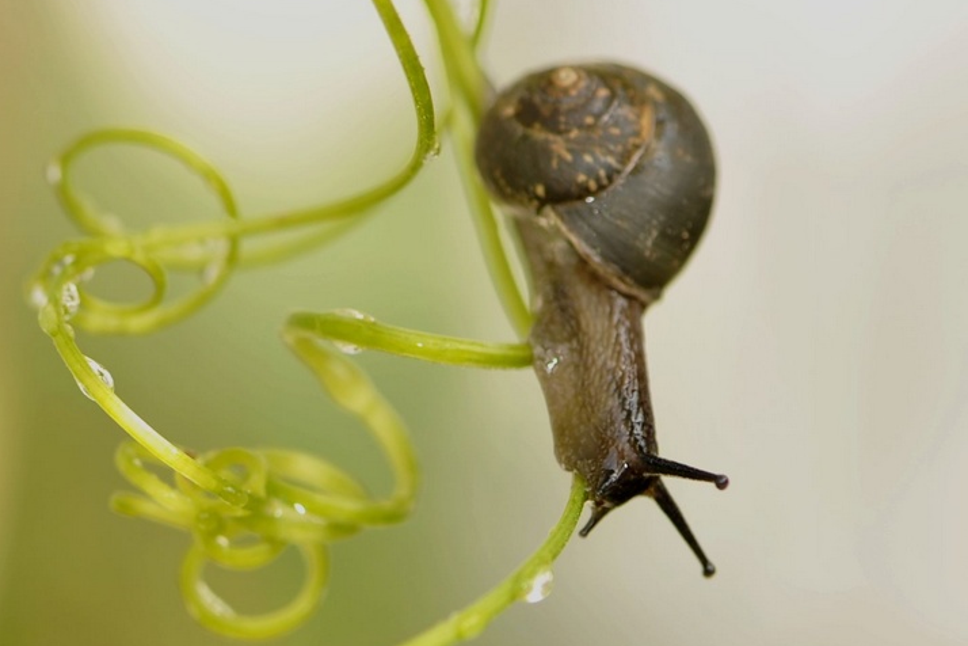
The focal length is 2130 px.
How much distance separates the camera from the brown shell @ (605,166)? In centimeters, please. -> Around 12.6 cm.
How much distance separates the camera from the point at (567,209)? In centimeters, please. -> Around 12.8 cm.
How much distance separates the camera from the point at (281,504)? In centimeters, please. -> Around 13.4 cm.
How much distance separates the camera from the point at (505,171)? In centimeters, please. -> Around 12.8 cm.
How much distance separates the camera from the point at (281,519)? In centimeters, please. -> Around 13.4 cm.
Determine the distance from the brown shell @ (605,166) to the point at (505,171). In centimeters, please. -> Around 0.6 cm.
